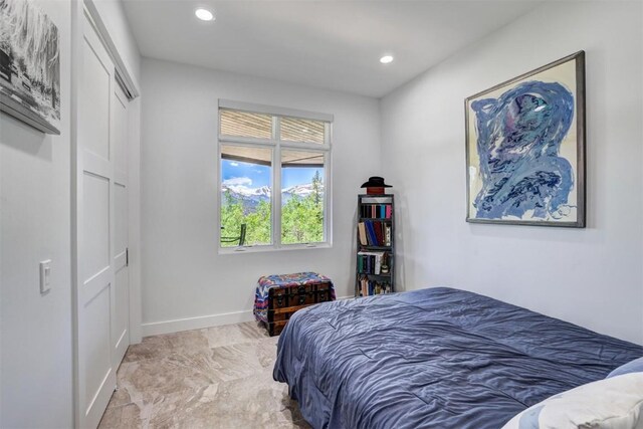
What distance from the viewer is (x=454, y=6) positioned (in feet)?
7.73

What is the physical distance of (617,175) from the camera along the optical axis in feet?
6.28

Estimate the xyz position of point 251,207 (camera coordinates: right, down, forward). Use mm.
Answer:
(-864, -87, 3703)

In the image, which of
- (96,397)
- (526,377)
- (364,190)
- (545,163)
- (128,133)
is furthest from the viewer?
(364,190)

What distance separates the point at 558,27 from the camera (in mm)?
2221

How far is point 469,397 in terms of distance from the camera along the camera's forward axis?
1.12m

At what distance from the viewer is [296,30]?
2.67 metres

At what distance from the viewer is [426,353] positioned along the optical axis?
4.80 feet

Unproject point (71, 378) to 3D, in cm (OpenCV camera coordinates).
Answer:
(-114, 75, 137)

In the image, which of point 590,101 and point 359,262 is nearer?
point 590,101

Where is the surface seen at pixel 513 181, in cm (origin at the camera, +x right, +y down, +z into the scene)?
(159, -27, 247)

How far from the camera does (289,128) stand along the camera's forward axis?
12.8 feet

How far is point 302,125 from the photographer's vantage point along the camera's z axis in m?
3.96

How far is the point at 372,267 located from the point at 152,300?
253 centimetres

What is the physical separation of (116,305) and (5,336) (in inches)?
68.3

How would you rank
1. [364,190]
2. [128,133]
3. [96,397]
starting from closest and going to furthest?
[96,397] → [128,133] → [364,190]

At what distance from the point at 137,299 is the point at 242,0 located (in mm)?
2842

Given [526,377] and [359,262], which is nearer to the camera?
[526,377]

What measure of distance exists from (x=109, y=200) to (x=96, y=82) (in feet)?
2.50

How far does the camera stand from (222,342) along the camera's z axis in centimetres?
298

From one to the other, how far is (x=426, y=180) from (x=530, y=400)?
2644mm

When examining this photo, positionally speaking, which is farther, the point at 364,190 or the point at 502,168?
the point at 364,190

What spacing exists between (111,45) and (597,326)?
12.4ft
